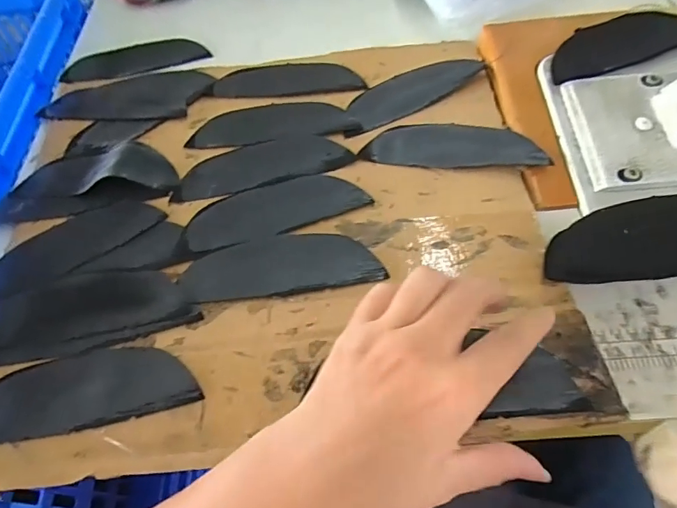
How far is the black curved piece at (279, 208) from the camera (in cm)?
33.4
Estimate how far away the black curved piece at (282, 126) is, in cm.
38.3
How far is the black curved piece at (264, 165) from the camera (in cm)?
36.0
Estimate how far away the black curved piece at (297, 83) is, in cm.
41.4
